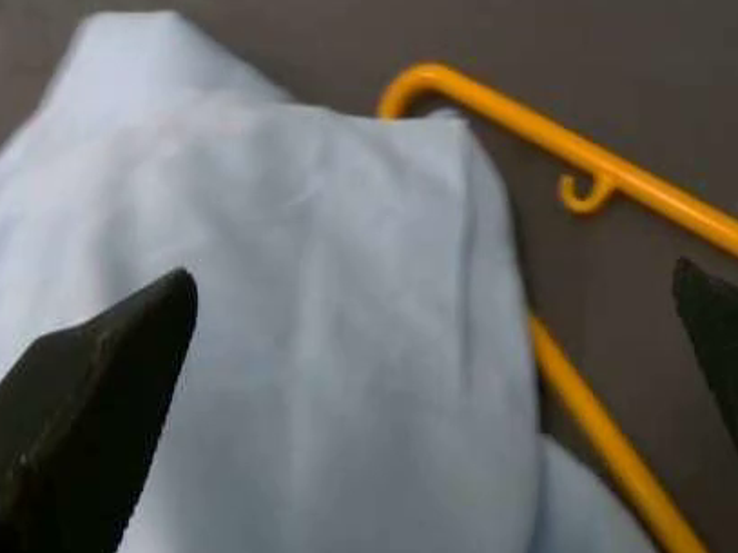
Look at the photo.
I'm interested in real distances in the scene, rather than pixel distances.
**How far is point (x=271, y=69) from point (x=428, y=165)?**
15.7 cm.

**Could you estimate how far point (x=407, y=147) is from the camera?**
28.9 cm.

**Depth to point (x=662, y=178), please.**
27.9 cm.

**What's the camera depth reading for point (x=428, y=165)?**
28.3 cm.

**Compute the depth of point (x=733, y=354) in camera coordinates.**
10.4 cm.

